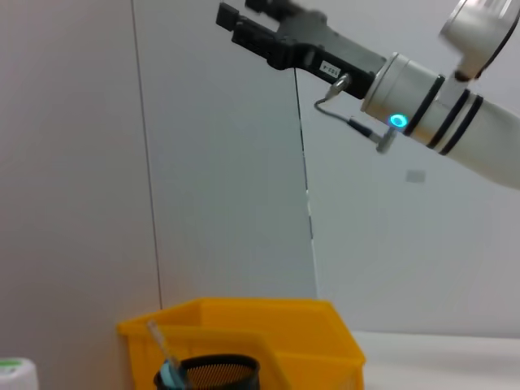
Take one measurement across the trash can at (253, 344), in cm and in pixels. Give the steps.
Real size ≈ 23.8 cm
Opposite edges: (127, 344), (356, 344)
Apparent size = 356 - 127 = 229 px
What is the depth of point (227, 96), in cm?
74.2
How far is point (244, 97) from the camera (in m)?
0.78
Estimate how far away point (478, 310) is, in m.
0.78
